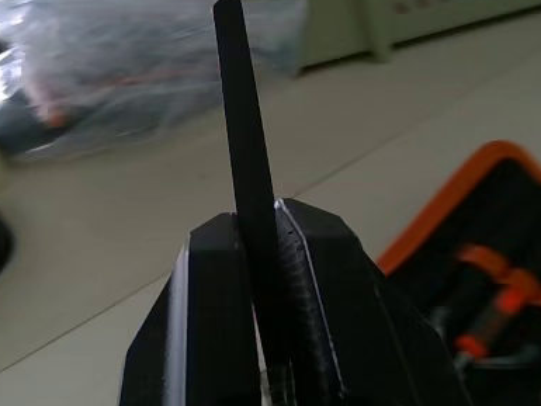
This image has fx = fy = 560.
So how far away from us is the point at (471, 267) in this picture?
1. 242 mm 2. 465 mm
1
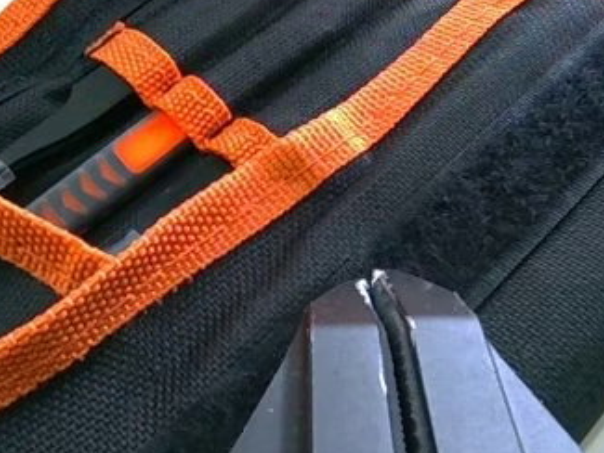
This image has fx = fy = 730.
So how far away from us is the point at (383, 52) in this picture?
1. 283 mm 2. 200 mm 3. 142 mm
3
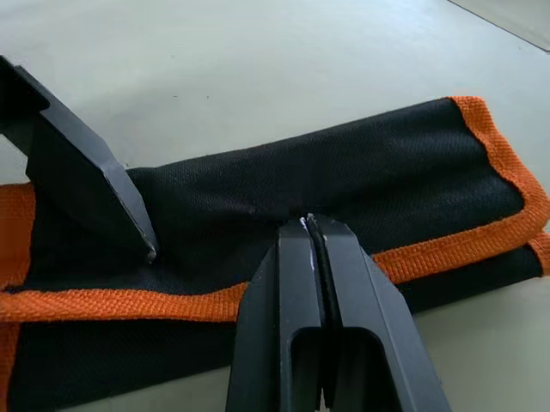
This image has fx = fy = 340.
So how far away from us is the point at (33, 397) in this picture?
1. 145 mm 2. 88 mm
2
